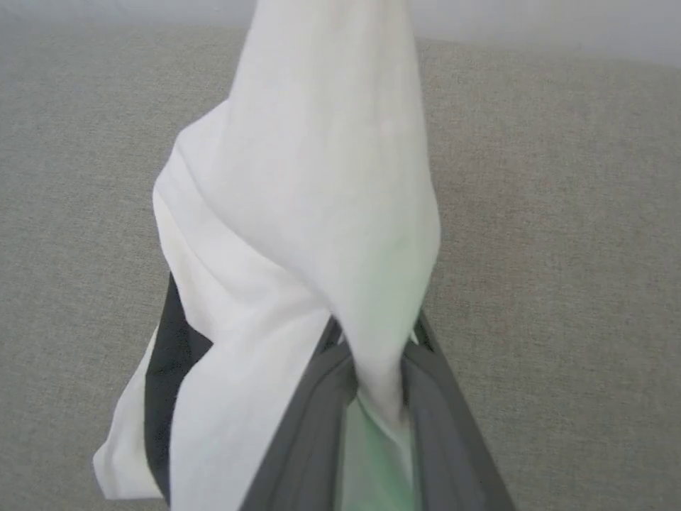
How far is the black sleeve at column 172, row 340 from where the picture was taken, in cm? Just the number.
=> 17.1
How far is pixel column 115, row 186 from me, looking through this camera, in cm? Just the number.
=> 25.4
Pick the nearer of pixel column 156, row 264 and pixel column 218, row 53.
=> pixel column 156, row 264
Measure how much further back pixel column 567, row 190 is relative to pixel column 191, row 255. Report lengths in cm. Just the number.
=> 6.0
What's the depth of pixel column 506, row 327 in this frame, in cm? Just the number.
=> 18.7
